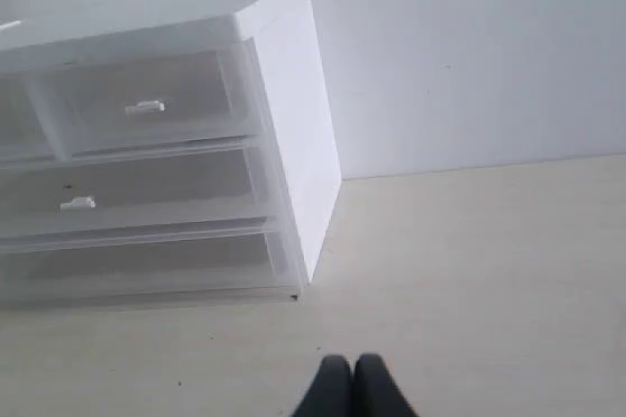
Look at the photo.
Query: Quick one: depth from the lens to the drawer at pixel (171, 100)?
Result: Somewhere near 42.1 centimeters.
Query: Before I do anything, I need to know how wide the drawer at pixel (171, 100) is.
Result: 6.4 centimeters
